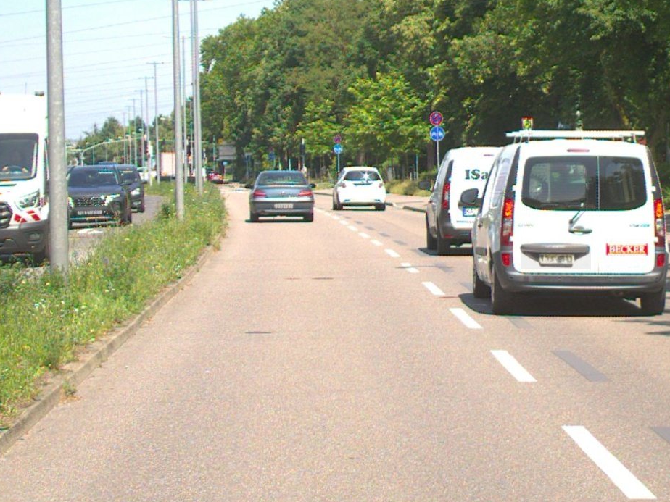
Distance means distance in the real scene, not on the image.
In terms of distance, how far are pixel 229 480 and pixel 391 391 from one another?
466 centimetres

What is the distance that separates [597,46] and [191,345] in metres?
47.0

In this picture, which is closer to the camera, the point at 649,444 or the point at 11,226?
the point at 649,444

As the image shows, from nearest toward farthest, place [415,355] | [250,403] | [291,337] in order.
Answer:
[250,403] → [415,355] → [291,337]

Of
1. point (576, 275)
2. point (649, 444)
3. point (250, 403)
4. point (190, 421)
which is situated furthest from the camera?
point (576, 275)

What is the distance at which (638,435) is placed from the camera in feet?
46.0

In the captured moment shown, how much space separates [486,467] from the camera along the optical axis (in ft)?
41.3

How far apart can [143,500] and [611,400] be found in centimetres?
539

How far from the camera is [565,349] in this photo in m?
20.4

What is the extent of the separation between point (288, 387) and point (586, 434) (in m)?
3.47

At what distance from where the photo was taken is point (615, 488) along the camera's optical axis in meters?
11.7

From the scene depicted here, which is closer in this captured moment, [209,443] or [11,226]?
[209,443]

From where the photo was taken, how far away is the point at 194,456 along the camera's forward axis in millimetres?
13022

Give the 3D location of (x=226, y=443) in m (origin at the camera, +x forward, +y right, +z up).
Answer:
(13.66, -0.60, -1.05)

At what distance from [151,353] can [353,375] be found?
8.77ft

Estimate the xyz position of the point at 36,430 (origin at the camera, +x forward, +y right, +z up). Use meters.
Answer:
(13.46, -1.61, -0.96)

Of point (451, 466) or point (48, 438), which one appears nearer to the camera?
point (451, 466)

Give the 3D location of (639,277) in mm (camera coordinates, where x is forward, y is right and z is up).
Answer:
(23959, 2943, -249)

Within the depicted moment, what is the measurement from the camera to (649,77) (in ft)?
251

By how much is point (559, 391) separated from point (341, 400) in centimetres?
157

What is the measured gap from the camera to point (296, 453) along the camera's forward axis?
1326 cm

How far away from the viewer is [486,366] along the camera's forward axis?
1873 centimetres

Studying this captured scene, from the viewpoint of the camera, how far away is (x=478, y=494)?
11.6 meters
